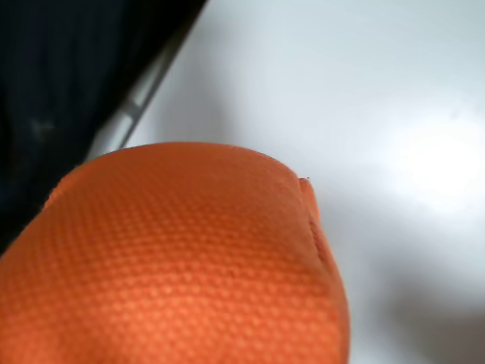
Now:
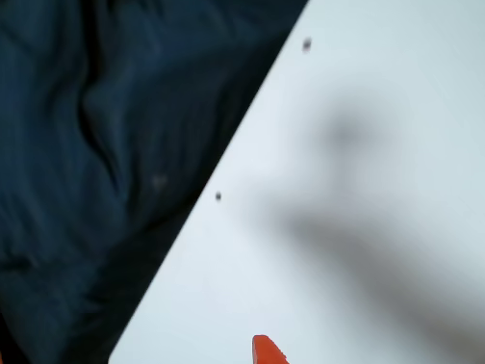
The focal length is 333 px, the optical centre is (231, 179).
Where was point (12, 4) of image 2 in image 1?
out of view
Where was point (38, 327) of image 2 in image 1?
out of view
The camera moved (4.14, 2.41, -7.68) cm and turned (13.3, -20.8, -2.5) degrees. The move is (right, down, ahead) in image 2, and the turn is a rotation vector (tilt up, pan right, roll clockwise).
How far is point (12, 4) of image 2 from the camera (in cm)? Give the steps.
Same point in image 1: out of view, so can't triangulate
Depth ≈ 43.9 cm
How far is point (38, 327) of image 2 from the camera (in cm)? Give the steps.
Same point in image 1: out of view, so can't triangulate
Depth ≈ 67.8 cm
